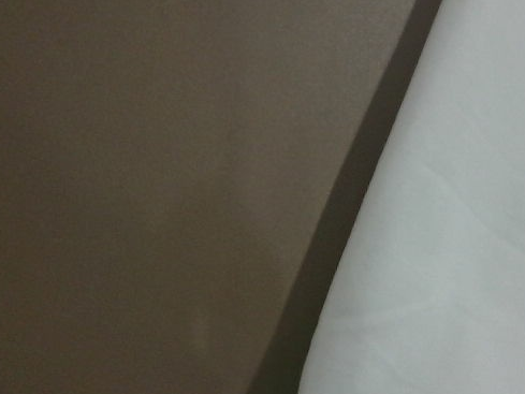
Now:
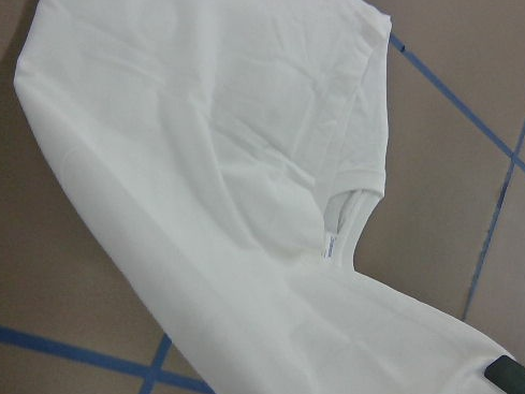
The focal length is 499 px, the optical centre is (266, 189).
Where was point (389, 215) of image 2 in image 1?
out of view
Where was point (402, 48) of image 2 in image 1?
out of view
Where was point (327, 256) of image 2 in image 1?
out of view
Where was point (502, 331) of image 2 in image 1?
out of view
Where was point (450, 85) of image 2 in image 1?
out of view
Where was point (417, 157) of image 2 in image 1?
out of view
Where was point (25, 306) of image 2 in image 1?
out of view
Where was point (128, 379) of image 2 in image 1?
out of view
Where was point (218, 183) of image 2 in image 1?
out of view
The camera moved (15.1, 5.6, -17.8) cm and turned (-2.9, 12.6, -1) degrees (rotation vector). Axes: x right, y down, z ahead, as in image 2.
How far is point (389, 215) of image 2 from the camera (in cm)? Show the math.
In image 1: out of view, so can't triangulate
Depth ≈ 55.9 cm
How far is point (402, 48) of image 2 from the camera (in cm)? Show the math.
In image 1: out of view, so can't triangulate
Depth ≈ 55.2 cm
